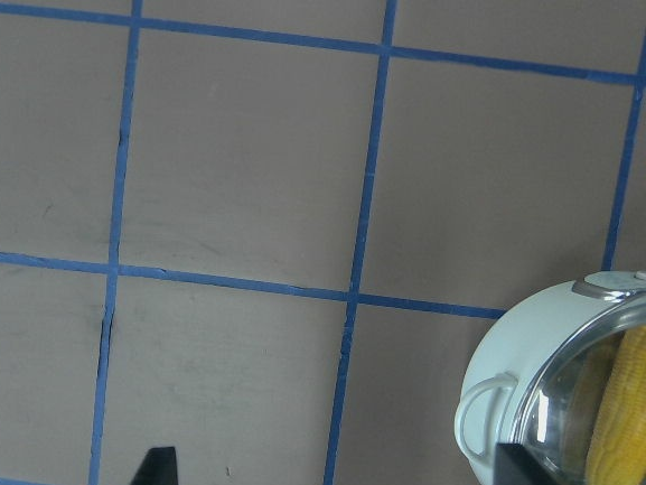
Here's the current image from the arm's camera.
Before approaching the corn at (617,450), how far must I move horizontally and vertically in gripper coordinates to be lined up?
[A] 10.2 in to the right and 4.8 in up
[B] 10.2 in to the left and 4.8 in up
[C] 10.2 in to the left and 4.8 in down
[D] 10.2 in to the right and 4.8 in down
[D]
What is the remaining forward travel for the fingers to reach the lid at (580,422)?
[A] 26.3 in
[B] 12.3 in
[B]
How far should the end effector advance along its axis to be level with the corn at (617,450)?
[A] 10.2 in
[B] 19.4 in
[A]
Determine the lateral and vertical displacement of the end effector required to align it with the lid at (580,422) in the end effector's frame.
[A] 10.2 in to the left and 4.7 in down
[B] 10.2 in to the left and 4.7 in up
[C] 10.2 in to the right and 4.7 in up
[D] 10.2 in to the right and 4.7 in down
[D]
